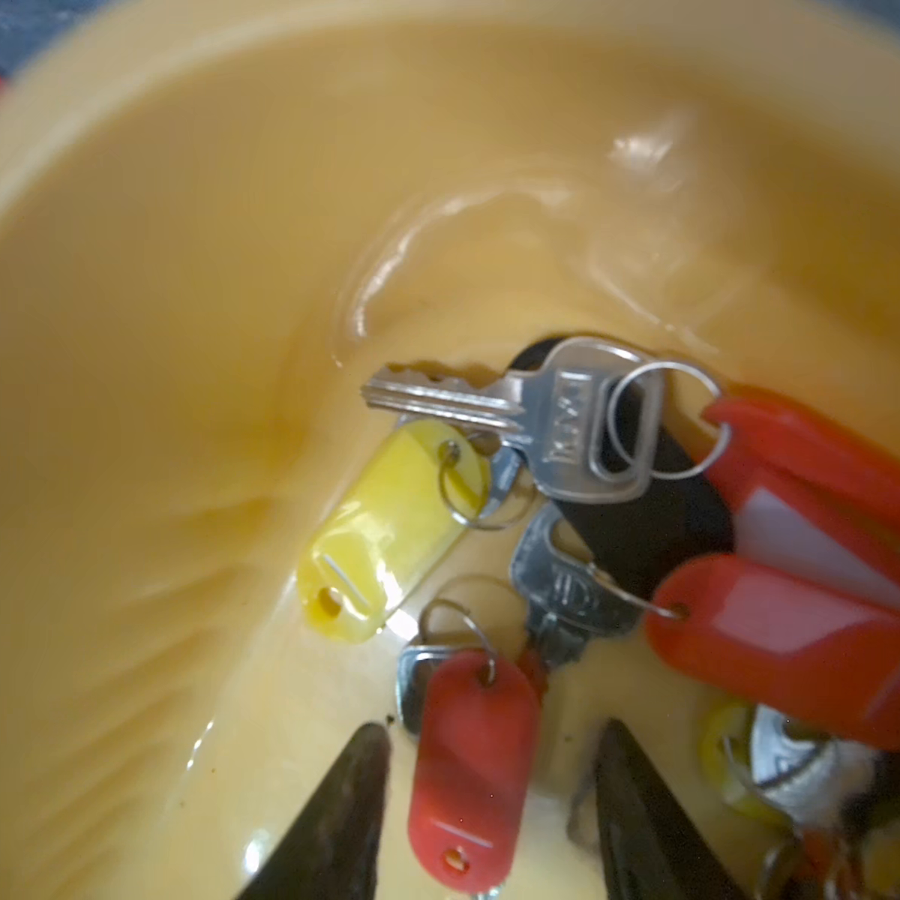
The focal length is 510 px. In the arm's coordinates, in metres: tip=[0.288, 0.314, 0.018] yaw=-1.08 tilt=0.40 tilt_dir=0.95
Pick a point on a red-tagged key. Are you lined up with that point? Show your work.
Red-tagged key: at (475, 778)
Where the gripper would land: (493, 735)
Error right in the image ≈ -0.003 m
Error up in the image ≈ -0.005 m
Image right, in the arm's axes = (cos(yaw), sin(yaw)) = (cos(-1.08), sin(-1.08)) = (0.471, -0.882)
Image up, in the arm's axes = (-sin(yaw), cos(yaw)) = (0.882, 0.471)
Move = error right × image right + error up × image up = -0.003 × (0.471, -0.882) + (-0.005) × (0.882, 0.471) = (-0.006, 0.000) m
New position = tip + move = (0.288, 0.314) + (-0.006, 0.000) = (0.282, 0.314) m
Distance to move = √((-0.006)² + 0.000²) = 0.006 m
Lined up (within 0.02 m)? 0.006 < 0.02, so yes
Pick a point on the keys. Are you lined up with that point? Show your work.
Keys: at (563, 437)
Where the gripper would land: (493, 735)
Error right in the image ≈ 0.011 m
Error up in the image ≈ 0.053 m
Image right, in the arm's axes = (cos(yaw), sin(yaw)) = (cos(-1.08), sin(-1.08)) = (0.471, -0.882)
Image up, in the arm's axes = (-sin(yaw), cos(yaw)) = (0.882, 0.471)
Move = error right × image right + error up × image up = 0.011 × (0.471, -0.882) + 0.053 × (0.882, 0.471) = (0.052, 0.015) m
New position = tip + move = (0.288, 0.314) + (0.052, 0.015) = (0.340, 0.329) m
Distance to move = √(0.052² + 0.015²) = 0.054 m
Lined up (within 0.02 m)? 0.054 ≥ 0.02, so no
